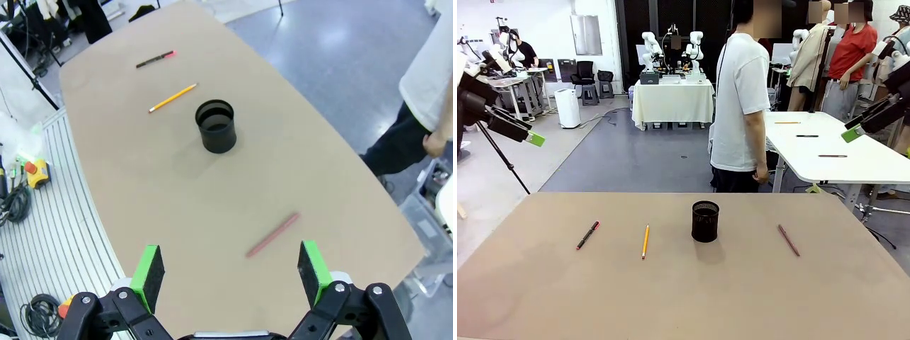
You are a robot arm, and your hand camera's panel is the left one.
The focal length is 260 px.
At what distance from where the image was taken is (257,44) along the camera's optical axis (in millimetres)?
2029

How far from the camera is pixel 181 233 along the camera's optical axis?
536 millimetres

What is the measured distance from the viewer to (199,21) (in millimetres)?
806

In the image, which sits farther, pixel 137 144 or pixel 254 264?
pixel 137 144

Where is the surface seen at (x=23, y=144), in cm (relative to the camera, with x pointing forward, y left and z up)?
(72.9, 74.9, 12.0)

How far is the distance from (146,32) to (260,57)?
0.447 meters

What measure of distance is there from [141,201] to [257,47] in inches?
75.69

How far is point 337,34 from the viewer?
2044mm

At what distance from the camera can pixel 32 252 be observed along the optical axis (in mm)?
675

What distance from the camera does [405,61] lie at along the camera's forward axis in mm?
1879

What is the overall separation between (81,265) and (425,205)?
5.549 feet

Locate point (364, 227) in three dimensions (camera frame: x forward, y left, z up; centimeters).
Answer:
(50.0, -30.2, -11.1)

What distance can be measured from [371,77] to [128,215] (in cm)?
212.4

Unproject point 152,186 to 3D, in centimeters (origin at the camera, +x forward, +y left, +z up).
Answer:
(58.2, 17.4, -2.3)

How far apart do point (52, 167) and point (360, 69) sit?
2252mm

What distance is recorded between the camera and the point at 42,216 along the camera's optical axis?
0.722 meters

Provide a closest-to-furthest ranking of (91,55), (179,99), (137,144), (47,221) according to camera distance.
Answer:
(137,144) → (179,99) → (47,221) → (91,55)

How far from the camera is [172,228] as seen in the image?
54.1 cm

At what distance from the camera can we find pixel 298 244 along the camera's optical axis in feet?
1.654

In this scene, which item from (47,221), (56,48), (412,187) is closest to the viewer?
(47,221)

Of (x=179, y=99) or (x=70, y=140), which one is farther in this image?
(x=70, y=140)

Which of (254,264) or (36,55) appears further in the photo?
(36,55)

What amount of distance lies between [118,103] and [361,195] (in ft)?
2.275
